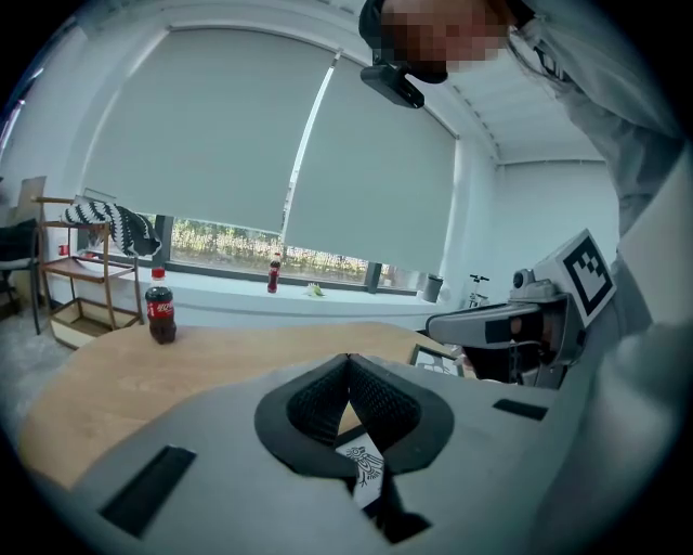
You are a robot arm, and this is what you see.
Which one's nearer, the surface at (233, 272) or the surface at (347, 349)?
The surface at (347, 349) is closer to the camera.
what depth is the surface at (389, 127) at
That's 118.1 cm.
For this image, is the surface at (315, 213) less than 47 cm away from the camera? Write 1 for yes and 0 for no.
0
